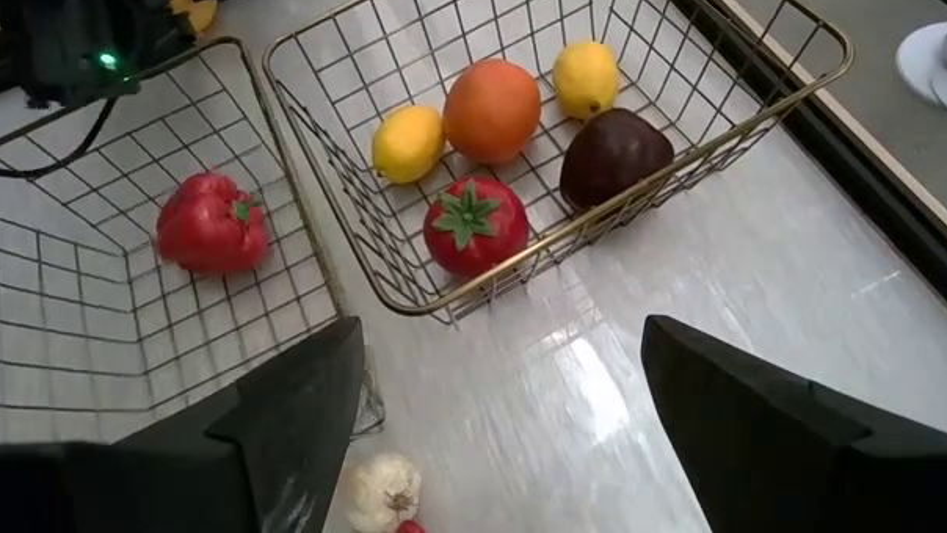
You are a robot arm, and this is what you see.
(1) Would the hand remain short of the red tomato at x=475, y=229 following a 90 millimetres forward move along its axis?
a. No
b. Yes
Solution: b.
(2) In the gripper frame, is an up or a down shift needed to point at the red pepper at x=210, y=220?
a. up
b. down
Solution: b.
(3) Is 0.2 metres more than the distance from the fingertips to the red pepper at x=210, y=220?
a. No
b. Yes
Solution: a.
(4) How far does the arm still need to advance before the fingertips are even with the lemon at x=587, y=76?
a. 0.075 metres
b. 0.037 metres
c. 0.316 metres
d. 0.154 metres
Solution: c.
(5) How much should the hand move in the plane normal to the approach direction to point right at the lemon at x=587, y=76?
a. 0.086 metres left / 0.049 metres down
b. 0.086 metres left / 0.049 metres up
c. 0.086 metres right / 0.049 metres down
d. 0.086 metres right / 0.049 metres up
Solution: d.
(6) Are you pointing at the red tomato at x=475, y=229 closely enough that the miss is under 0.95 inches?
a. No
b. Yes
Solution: a.
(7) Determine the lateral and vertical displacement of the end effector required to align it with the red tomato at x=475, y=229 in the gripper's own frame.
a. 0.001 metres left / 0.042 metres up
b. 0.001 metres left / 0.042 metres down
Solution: b.
